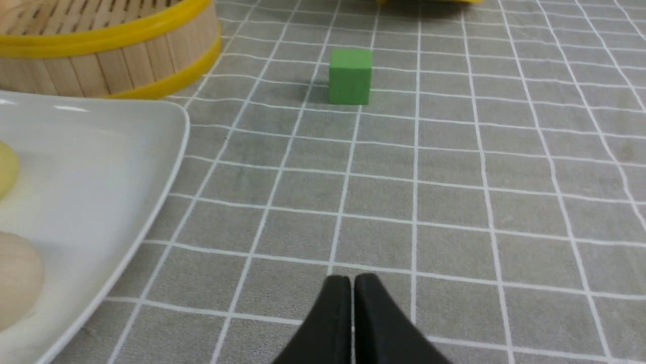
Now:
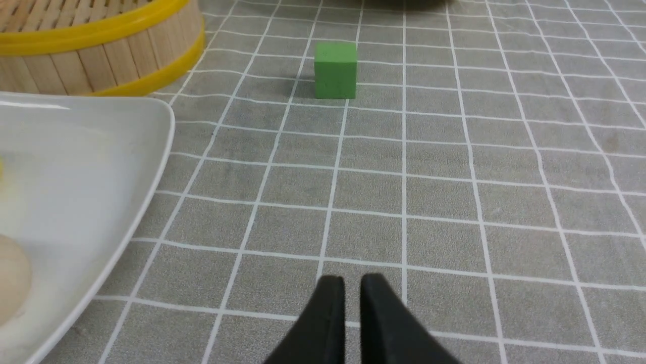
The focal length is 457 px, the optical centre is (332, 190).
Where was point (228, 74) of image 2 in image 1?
[243, 79]
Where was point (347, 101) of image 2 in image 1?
[360, 107]
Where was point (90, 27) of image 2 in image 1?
[109, 30]
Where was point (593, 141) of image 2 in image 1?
[607, 151]
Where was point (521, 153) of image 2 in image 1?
[534, 161]
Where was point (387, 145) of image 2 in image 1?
[399, 152]
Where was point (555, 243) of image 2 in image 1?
[566, 252]
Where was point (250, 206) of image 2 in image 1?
[261, 210]
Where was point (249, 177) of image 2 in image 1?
[260, 181]
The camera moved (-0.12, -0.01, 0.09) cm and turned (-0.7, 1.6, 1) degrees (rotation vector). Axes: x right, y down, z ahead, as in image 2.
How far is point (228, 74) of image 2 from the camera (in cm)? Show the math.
Match in image 1: (243, 79)
Lens distortion: small
Without the rotation = (243, 79) rotated by (0.7, -1.6, -1) degrees = (227, 74)
Shift in x = 227 − 228 = -1 px, too small to triangulate
Depth ≈ 41.6 cm
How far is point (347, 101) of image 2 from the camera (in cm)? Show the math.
Match in image 1: (360, 107)
Lens distortion: small
Without the rotation = (360, 107) rotated by (0.7, -1.6, -1) degrees = (346, 101)
Shift in x = 346 − 347 = -1 px, too small to triangulate
Depth ≈ 39.1 cm
